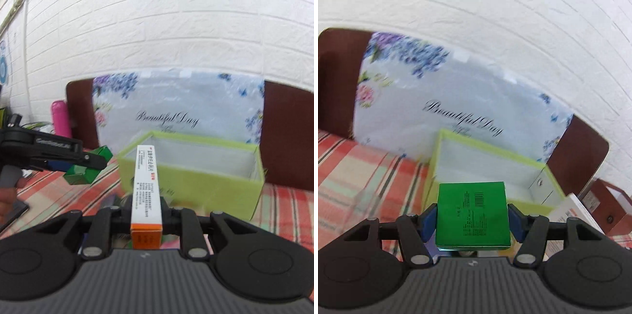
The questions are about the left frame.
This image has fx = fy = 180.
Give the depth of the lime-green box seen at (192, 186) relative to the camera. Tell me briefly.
0.304 meters.
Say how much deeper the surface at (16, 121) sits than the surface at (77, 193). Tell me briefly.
Approximately 0.304 meters.
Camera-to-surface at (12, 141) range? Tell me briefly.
About 0.120 meters.
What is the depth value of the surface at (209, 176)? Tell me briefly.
I'd estimate 0.280 meters.
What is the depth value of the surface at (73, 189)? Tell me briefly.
About 0.391 meters from the camera.
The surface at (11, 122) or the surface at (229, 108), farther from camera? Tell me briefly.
The farther one is the surface at (11, 122).
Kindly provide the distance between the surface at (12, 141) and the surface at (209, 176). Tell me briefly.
Somewhere around 0.268 meters.
